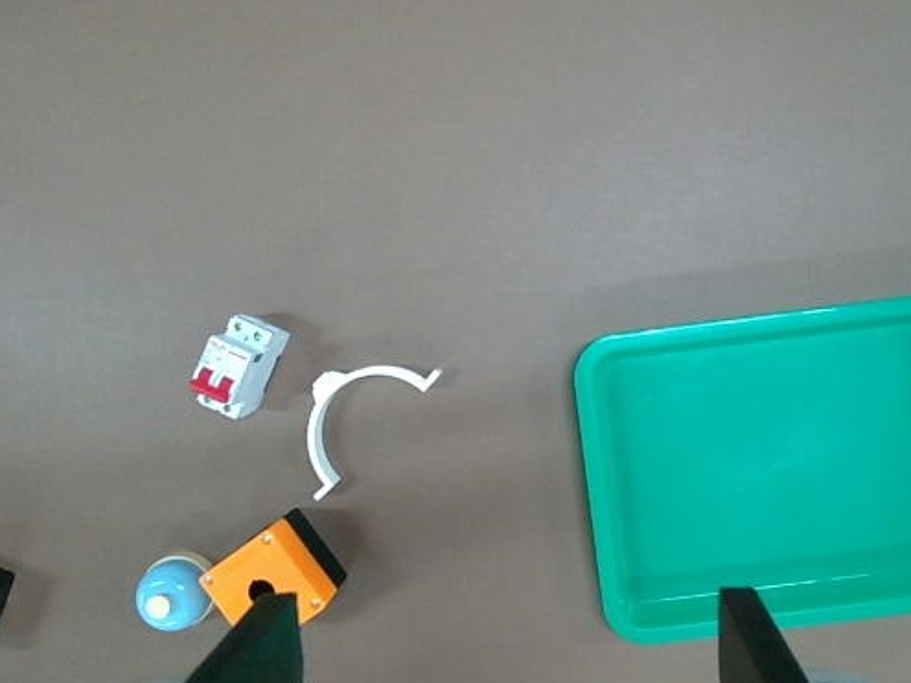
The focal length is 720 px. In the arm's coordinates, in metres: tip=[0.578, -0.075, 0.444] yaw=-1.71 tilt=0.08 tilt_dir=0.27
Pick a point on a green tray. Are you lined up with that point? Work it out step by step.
Green tray: at (599, 451)
Going straight down, the gripper lands at: (555, 388)
Offset right in the image ≈ 0.035 m
Offset up in the image ≈ -0.051 m
Image right, in the arm's axes = (cos(yaw), sin(yaw)) = (cos(-1.71), sin(-1.71)) = (-0.139, -0.990)
Image up, in the arm's axes = (-sin(yaw), cos(yaw)) = (0.990, -0.139)
Move = offset right × image right + offset up × image up = 0.035 × (-0.139, -0.990) + (-0.051) × (0.990, -0.139) = (-0.055, -0.028) m
Target = tip + move = (0.578, -0.075) + (-0.055, -0.028) = (0.523, -0.103) m
Distance to move = √((-0.055)² + (-0.028)²) = 0.062 m
Lined up (within 0.02 m)? 0.062 ≥ 0.02, so no
